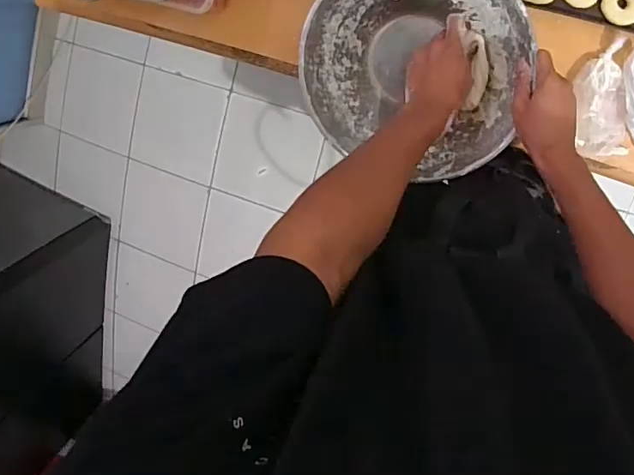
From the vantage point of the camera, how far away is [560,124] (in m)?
0.495

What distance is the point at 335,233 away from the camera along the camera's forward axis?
16.27 inches

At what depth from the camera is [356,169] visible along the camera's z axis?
451 mm

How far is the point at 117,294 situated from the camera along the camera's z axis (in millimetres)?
1772

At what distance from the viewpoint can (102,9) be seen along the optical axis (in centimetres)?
67.1

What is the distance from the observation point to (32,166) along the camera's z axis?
1.640 metres

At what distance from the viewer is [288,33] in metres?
0.665

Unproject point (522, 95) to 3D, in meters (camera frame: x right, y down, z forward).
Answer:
(0.221, -0.150, 0.522)

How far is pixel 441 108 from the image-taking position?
0.535 metres

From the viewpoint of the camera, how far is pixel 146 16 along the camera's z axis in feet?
2.212
